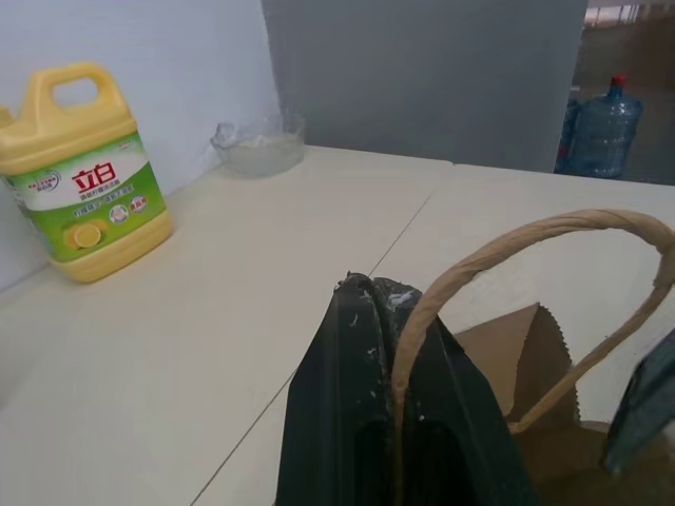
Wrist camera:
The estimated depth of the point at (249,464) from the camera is 284 millimeters.
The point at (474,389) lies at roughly 61 millimeters from the camera.
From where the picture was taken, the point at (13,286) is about 504 millimeters away.
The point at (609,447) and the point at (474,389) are 91 millimeters apart.
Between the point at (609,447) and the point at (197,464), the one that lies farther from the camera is the point at (197,464).
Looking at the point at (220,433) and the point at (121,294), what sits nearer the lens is the point at (220,433).
